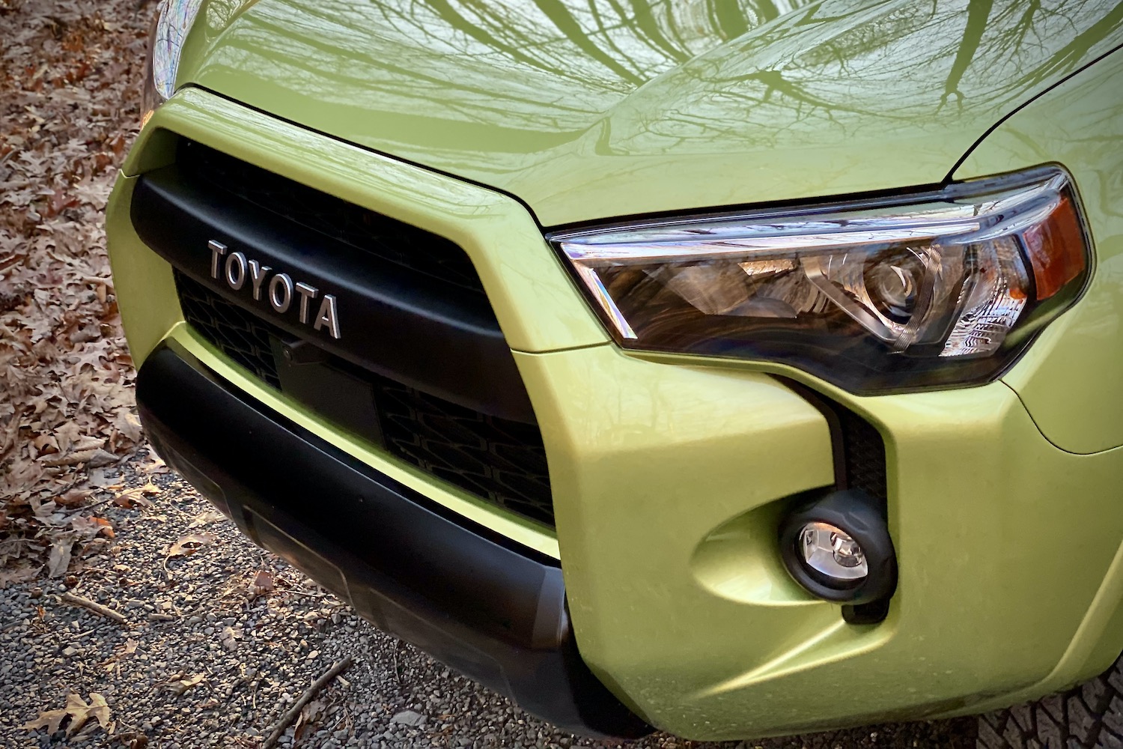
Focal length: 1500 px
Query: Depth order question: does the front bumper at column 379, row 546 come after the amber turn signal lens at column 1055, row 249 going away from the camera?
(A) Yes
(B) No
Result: A
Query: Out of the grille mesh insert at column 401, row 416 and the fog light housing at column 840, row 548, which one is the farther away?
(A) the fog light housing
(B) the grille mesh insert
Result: B
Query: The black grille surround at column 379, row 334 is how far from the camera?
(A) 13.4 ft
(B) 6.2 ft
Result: B
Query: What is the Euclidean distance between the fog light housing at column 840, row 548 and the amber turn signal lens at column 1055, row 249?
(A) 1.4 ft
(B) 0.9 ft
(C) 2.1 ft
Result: A
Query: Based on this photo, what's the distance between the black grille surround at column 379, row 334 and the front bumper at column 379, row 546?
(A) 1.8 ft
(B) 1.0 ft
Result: B
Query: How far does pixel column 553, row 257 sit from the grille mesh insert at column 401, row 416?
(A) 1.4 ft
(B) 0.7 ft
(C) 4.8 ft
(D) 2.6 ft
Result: A
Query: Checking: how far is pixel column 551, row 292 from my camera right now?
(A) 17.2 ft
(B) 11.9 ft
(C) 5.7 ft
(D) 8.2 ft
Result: C
